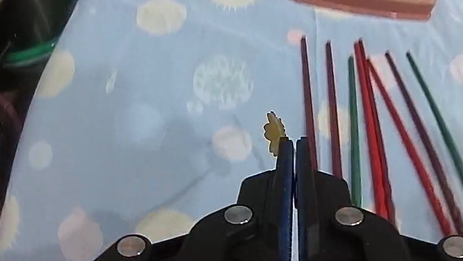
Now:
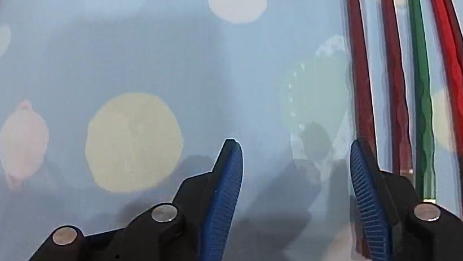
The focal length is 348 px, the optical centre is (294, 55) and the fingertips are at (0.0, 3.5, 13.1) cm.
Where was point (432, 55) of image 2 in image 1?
[365, 181]
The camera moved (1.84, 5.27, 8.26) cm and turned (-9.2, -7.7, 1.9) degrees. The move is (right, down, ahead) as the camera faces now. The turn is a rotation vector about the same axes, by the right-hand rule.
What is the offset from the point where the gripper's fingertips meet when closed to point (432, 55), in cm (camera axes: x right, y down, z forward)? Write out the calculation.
In image 1: (365, 181)
Lens distortion: too large to triangulate
Estimated depth ~ 17.3 cm
Right of the camera ~ 7.3 cm
Down from the camera ~ 0.0 cm
Offset = (right, down, depth) - fingertips = (7.3, 0.0, 17.3) - (0.0, 3.5, 13.1) = (7.3, -3.5, 4.2) cm
Between the fingers? no
